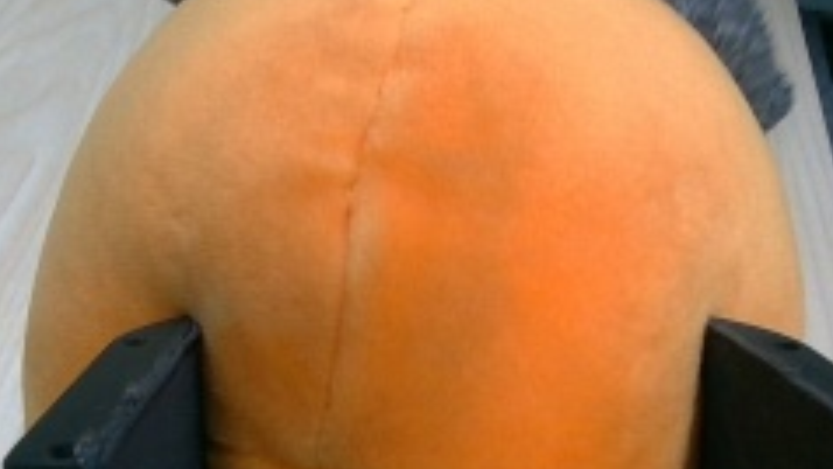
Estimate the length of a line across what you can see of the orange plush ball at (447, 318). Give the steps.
Real size ≈ 10.3 cm
Edge pixels: (29, 318), (803, 318)
Apparent size = 803 - 29 = 774 px
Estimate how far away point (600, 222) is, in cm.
7.9
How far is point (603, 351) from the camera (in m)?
0.079
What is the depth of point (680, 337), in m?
0.083
